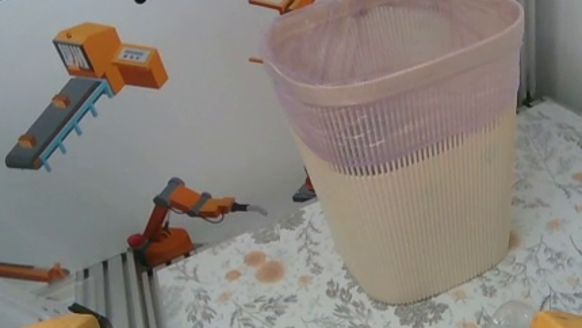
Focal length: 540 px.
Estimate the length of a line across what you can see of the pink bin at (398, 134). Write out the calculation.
Real span ≈ 21.7 cm
Opposite edges: (309, 172), (516, 100)
Apparent span = sqrt((516 - 309)^2 + (172 - 100)^2) = 219 px
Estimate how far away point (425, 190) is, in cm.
51.1
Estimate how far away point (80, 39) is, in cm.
68.1
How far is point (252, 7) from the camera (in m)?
0.748
